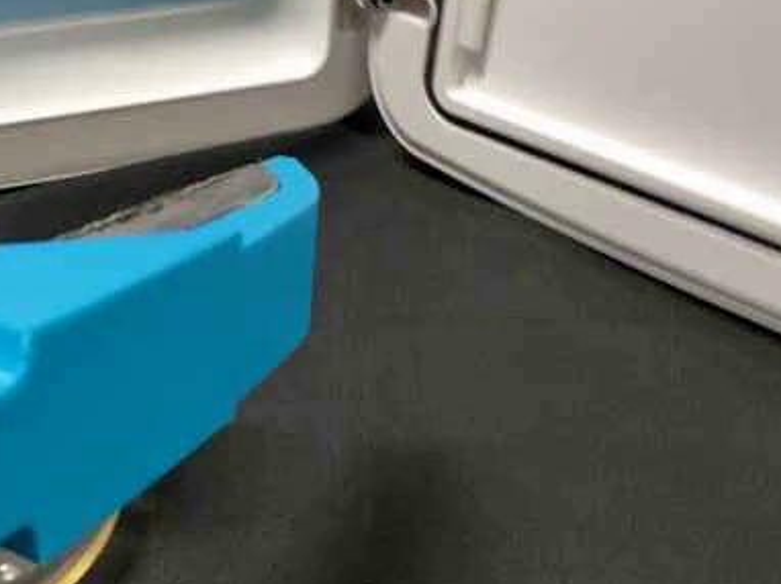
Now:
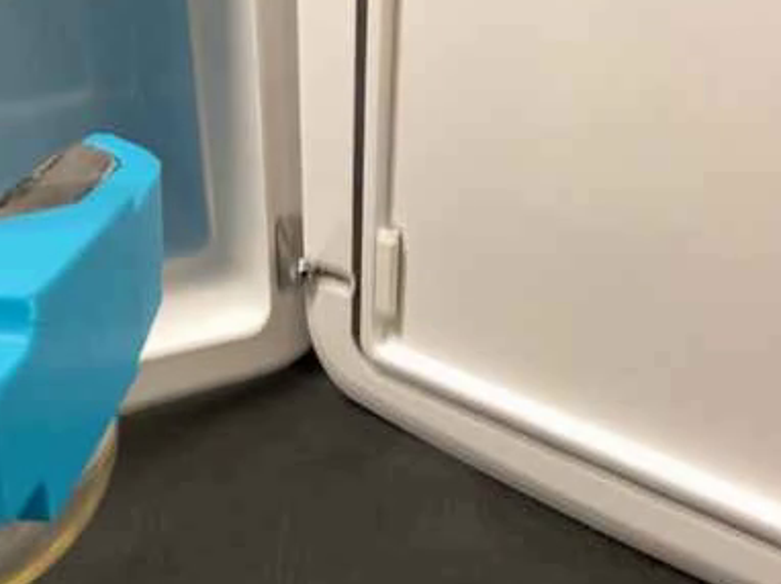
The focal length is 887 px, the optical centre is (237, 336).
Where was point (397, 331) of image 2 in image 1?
[480, 71]
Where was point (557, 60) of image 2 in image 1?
out of view
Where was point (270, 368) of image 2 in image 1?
[321, 123]
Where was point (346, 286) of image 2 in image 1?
[425, 14]
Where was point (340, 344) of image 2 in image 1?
[407, 90]
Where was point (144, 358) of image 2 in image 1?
[182, 99]
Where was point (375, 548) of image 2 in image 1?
[441, 306]
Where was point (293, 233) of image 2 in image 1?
out of view
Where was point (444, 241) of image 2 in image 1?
out of view
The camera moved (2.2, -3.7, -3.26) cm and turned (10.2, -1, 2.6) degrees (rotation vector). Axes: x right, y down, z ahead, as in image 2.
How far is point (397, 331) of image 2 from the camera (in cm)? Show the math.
Same point in image 1: (480, 71)
Lens distortion: small
Without the rotation = (480, 71) rotated by (-10.2, 1, -2.6) degrees = (479, 225)
Parallax in y = 225 - 331 = -106 px
Pixels from centre = 225 - 336 = -111 px
Depth = (focal length * move down - pixels from centre * move ahead) / parallax = (887 * (-3.7) - (-111) * (-3.26)) / (-106) = (-3281.9 - 361.86) / (-106) = -3643.76 / (-106) = 34.4 cm
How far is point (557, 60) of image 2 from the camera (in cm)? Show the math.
Same point in image 1: out of view, so can't triangulate
Depth: about 26.0 cm
